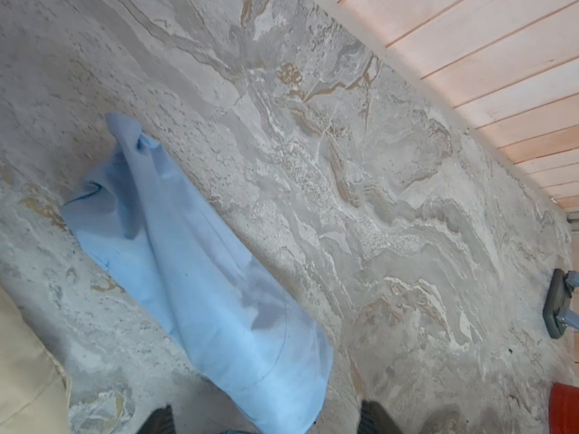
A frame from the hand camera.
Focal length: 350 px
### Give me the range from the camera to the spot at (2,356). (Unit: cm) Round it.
Approximately 13 cm.

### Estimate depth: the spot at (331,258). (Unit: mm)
Approximately 280 mm.

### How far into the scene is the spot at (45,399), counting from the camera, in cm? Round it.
Approximately 13 cm.

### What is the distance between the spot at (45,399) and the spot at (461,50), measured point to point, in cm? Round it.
Approximately 44 cm.

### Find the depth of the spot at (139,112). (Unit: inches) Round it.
Approximately 8 in.

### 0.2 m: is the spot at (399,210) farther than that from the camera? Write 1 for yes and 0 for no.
1

